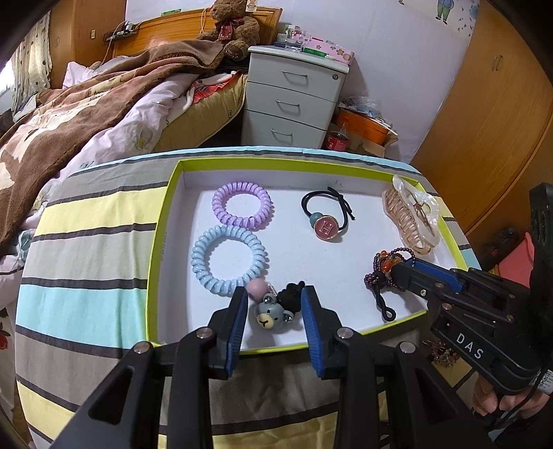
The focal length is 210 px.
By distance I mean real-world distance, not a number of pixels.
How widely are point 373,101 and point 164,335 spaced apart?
1.341m

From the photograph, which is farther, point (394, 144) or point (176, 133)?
point (394, 144)

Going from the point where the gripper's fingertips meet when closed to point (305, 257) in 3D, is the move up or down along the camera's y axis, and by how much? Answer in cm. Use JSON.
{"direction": "up", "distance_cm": 1.9}

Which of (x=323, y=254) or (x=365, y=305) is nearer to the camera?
(x=365, y=305)

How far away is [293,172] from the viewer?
7.62 inches

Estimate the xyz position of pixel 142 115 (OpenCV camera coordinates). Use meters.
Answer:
(-0.309, -0.288, 0.371)

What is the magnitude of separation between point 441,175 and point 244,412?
1127mm

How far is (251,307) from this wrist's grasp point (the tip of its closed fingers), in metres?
0.018

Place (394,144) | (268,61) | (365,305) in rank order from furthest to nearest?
(394,144)
(268,61)
(365,305)

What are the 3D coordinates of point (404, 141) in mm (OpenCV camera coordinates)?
(840, -616, 1076)

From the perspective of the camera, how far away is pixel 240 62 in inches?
27.12

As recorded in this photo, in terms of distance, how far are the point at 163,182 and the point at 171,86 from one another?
1.745ft

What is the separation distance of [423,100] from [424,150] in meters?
0.316

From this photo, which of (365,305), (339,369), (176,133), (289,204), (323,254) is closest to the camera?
(339,369)

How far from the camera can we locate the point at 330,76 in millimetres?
611

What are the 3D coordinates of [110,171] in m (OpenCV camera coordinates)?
(-0.192, -0.078, 0.187)

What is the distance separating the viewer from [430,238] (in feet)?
0.529

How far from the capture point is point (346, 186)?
0.217 meters

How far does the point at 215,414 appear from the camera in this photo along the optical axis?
0.092 m

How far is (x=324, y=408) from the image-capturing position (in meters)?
0.102

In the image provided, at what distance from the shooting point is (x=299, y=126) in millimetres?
824

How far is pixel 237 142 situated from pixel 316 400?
1.134 meters

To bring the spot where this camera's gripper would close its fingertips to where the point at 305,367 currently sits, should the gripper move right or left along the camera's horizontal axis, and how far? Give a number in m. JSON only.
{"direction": "right", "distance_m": 0.021}

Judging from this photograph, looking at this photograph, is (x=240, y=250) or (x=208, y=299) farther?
(x=240, y=250)

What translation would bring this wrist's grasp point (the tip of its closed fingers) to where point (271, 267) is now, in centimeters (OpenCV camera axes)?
(-0.1, -1.3, 2.4)

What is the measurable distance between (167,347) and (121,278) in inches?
3.58

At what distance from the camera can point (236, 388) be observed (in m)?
0.104
